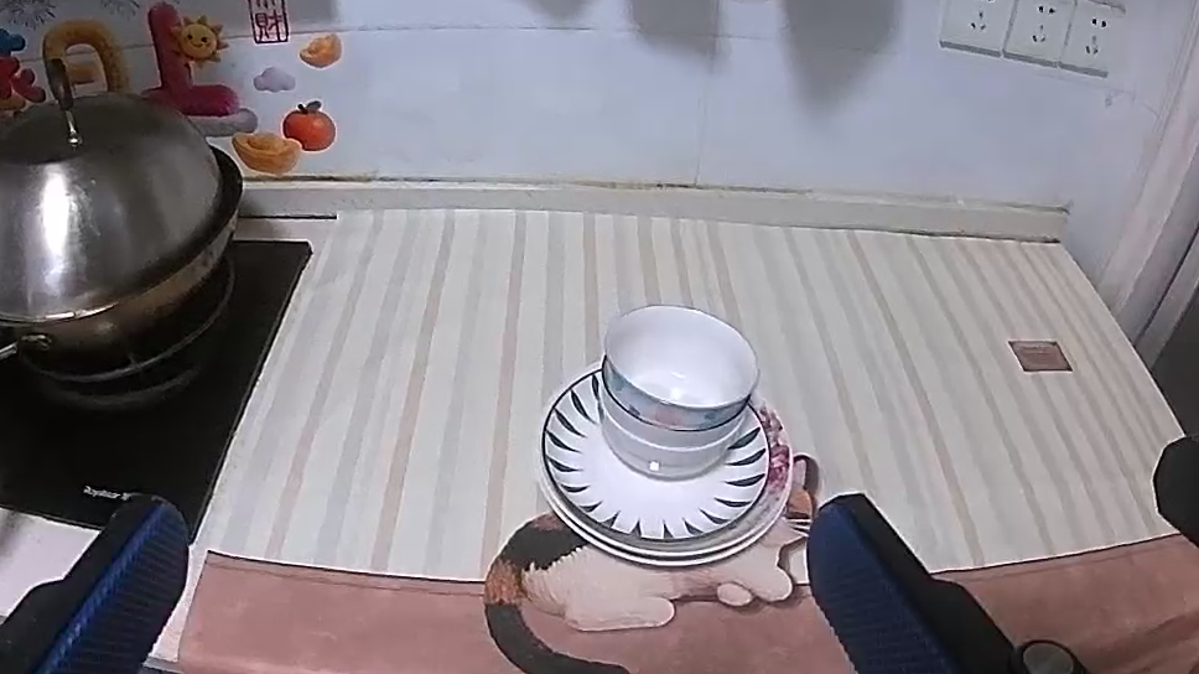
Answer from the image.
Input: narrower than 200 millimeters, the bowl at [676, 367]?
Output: Yes
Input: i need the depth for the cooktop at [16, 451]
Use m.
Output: 0.626 meters
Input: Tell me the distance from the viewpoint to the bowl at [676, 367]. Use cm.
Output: 60.2 centimeters
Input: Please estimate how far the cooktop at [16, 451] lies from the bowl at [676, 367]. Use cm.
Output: 62.4 centimeters
